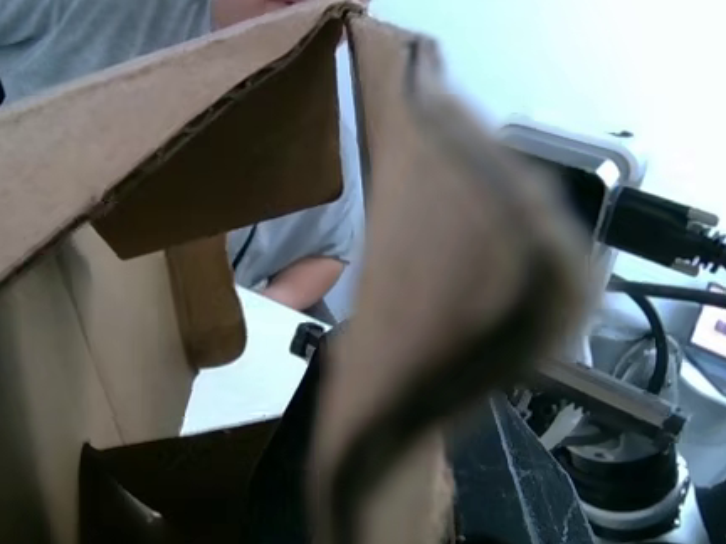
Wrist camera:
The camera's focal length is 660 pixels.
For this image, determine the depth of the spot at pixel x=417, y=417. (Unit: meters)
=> 0.065 m
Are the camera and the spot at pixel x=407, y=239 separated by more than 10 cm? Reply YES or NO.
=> NO
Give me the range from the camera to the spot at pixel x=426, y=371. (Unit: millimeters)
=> 63 mm
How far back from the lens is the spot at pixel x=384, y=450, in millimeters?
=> 66 mm
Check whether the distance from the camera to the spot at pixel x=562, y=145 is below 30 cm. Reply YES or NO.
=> YES
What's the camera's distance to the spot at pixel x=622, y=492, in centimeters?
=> 32.9 cm
